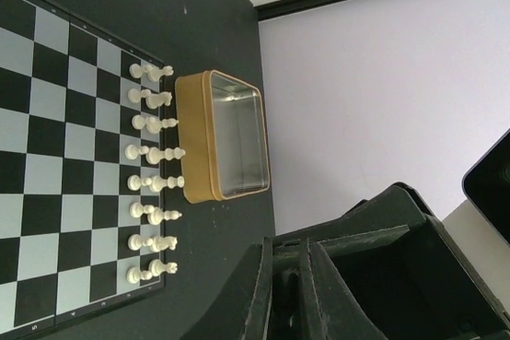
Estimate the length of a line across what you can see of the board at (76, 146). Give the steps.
Physical size: about 27.2 cm
Opposite edges: (76, 17), (76, 319)
Size in pixels = 319 - 17 = 302 px
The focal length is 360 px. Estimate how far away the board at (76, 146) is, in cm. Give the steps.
Depth = focal length * physical size / size in pixels = 360 * 27.2 / 302 = 32.4 cm
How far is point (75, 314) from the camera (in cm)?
30.1
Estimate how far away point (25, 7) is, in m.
0.294
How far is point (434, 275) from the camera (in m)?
0.142
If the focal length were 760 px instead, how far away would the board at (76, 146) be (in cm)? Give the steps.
Depth = focal length * physical size / size in pixels = 760 * 27.2 / 302 = 68.5 cm
